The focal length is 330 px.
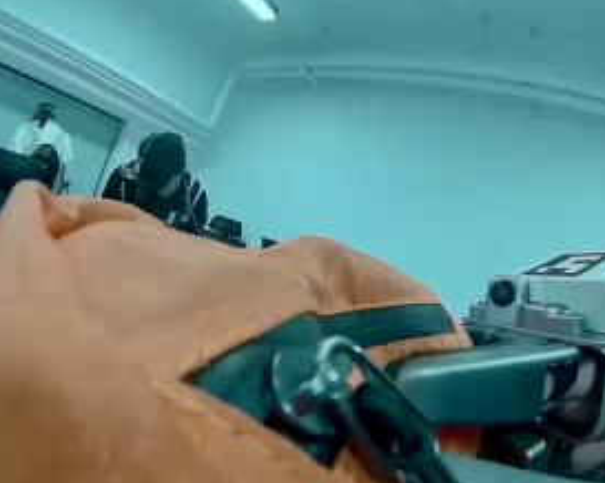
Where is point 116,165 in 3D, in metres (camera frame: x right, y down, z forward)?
(-1.957, -0.823, 3.322)

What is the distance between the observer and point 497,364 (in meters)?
0.12

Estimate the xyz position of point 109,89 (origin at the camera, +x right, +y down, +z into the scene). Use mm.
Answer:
(-1843, -1465, 2900)

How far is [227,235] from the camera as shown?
2893 mm

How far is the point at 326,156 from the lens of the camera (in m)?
2.78

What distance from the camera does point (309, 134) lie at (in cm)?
293.6

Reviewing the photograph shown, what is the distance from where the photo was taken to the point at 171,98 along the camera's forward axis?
3.10 meters

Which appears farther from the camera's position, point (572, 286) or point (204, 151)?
point (204, 151)

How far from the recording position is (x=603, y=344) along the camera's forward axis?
0.422 feet

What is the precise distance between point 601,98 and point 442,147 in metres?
1.16

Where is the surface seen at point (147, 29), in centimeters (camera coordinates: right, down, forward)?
(-145.8, -198.1, 277.5)

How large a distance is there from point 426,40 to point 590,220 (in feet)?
6.29

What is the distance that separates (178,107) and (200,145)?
0.54 m

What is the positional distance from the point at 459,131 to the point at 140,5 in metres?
3.00

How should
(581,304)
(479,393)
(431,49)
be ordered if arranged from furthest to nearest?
(431,49) → (581,304) → (479,393)

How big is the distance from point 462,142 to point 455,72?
54.1 cm

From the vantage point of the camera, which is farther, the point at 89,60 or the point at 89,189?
the point at 89,189

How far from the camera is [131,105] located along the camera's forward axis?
314.3 centimetres

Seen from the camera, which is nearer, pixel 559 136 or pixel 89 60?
pixel 559 136

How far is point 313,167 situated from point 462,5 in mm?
1741

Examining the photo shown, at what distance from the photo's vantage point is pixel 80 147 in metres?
3.09

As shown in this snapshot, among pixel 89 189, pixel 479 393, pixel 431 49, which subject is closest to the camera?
pixel 479 393

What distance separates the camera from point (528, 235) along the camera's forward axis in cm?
188.5
